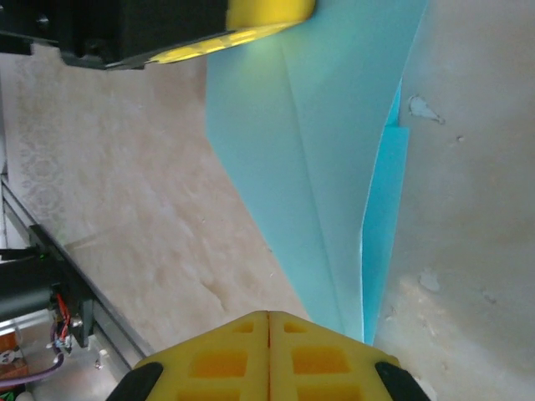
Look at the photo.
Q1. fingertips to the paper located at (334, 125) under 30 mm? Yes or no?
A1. No.

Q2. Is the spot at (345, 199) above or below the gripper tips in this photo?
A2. Above.

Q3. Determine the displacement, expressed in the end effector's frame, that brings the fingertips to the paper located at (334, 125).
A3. Right: 25 mm, up: 45 mm, forward: 54 mm.

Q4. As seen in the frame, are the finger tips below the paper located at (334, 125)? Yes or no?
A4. Yes.

